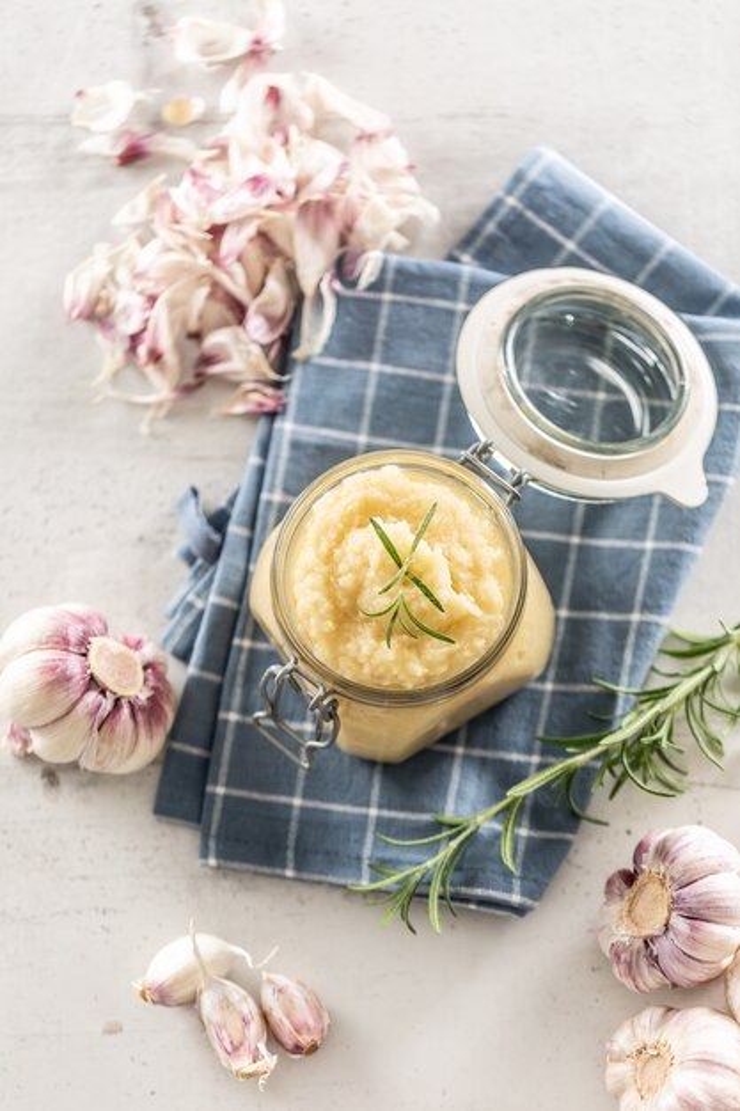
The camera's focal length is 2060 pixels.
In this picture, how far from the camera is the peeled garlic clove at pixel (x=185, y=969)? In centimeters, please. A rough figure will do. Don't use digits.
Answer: Sixty-nine centimetres
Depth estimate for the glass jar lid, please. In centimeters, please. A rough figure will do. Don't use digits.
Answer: Seventy-one centimetres
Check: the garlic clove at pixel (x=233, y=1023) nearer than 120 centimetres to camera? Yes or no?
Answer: Yes
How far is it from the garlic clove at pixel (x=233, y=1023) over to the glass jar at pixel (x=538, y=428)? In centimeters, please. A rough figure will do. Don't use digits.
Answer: Twenty-two centimetres
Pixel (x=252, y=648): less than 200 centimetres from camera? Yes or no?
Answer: Yes
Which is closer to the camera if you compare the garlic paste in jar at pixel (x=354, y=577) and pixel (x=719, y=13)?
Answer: The garlic paste in jar at pixel (x=354, y=577)
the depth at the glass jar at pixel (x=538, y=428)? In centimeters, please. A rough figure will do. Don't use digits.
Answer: Sixty-seven centimetres
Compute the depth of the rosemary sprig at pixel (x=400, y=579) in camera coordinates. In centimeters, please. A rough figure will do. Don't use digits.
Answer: Sixty-one centimetres
